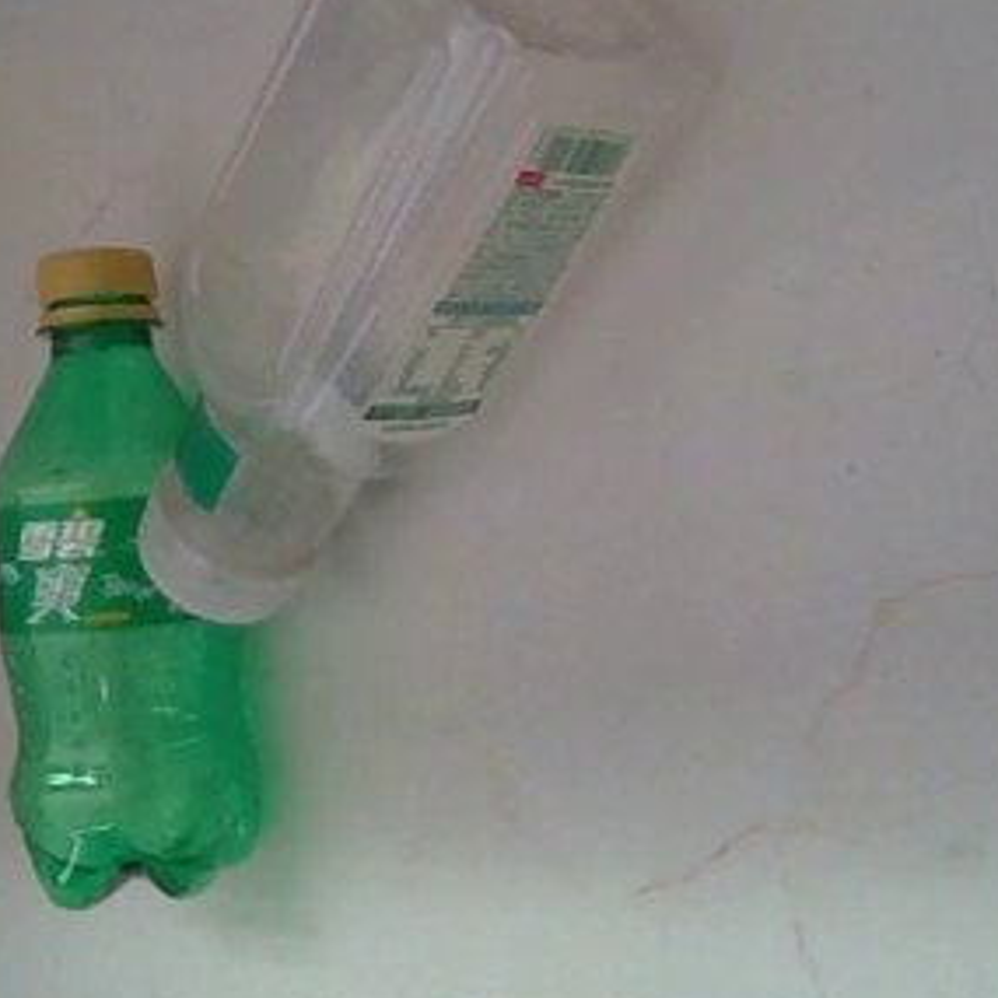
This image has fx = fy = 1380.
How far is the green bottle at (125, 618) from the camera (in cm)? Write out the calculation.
Actual size ~ 15.6 cm
Endpoints: (94, 250), (148, 878)
Size in pixels = sqrt((148 - 94)**2 + (878 - 250)**2) = 630 px
Depth = focal length * actual size / size in pixels = 1380 * 15.6 / 630 = 34.2 cm
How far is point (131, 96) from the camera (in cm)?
39.8
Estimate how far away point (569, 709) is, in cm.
28.3
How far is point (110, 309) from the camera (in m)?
0.34
